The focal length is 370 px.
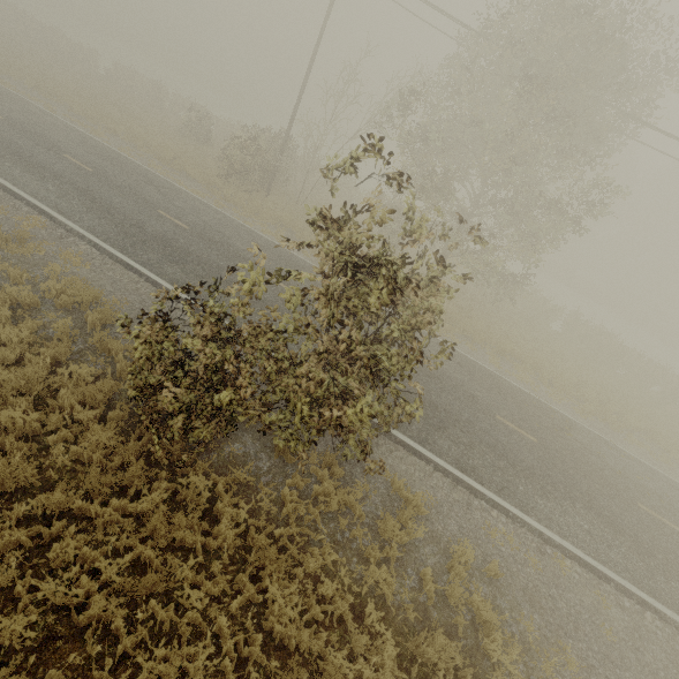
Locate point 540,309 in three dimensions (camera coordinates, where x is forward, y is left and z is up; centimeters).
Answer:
(2523, -1363, 206)

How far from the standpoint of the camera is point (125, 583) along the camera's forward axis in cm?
508

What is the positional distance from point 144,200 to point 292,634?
51.0 ft

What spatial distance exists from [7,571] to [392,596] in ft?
19.3

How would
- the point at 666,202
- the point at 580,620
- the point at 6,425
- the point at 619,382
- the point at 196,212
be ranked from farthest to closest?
the point at 666,202 > the point at 619,382 > the point at 196,212 > the point at 580,620 > the point at 6,425

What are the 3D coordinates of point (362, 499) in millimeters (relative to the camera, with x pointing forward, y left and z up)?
(8114, -497, -3490)

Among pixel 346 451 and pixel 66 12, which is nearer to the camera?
pixel 346 451

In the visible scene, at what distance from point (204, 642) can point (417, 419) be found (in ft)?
15.4

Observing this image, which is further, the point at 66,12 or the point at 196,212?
the point at 66,12

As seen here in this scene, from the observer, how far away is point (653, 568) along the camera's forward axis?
32.5 ft

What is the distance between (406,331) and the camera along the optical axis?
7.74 m

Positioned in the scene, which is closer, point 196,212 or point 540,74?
point 540,74

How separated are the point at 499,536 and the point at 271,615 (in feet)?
18.9

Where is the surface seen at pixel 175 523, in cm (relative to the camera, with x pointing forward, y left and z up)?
(591, 262, -294)

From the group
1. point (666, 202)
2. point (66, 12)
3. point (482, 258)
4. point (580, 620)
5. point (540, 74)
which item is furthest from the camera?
point (66, 12)

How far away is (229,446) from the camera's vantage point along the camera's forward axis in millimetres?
7809

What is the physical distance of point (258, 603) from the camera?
5964 mm

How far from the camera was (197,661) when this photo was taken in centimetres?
492

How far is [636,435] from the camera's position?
1713 cm

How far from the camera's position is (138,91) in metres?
30.9
